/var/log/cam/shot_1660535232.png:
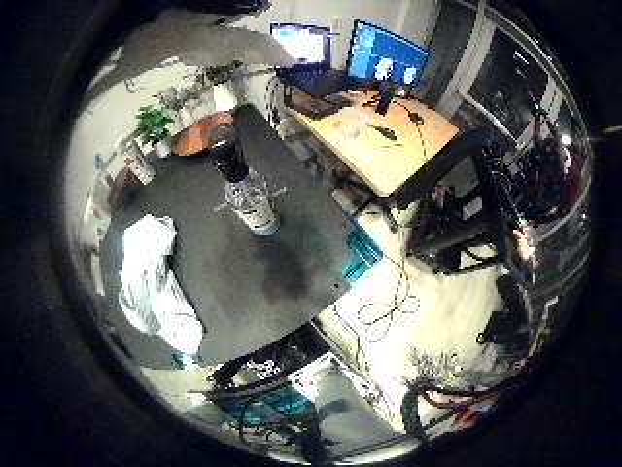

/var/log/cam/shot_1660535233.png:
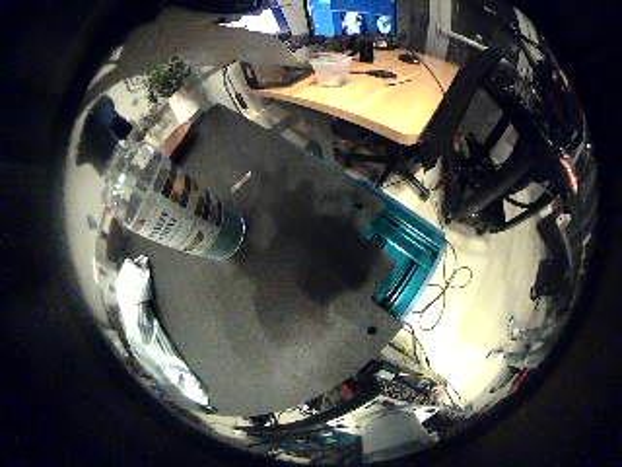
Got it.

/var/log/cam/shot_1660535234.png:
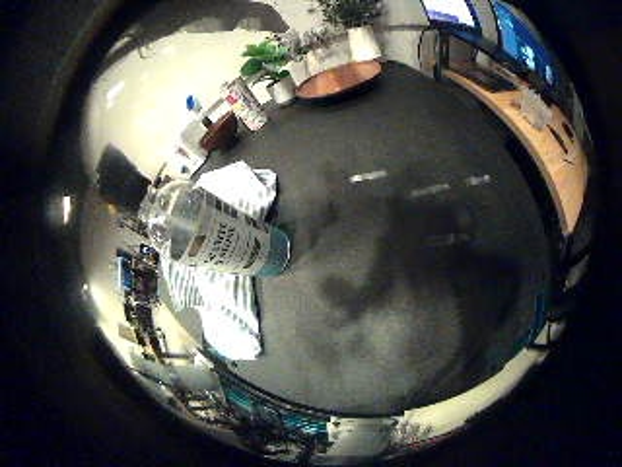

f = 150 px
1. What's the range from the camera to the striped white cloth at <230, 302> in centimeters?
14.0
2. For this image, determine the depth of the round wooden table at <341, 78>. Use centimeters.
34.5
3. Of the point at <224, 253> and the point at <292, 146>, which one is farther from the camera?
point at <292, 146>
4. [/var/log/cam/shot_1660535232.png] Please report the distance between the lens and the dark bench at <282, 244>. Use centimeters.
29.2
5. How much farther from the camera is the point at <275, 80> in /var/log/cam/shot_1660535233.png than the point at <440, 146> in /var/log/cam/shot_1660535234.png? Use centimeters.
30.4
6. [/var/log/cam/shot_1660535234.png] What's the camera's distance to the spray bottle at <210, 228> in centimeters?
8.9
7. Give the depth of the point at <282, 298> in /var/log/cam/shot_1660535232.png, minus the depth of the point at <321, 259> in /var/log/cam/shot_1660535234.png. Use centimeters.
6.7
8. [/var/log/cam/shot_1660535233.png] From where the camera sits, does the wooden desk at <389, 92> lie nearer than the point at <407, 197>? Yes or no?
yes
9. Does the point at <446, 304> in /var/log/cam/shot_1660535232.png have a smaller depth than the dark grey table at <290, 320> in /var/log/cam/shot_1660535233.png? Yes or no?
no
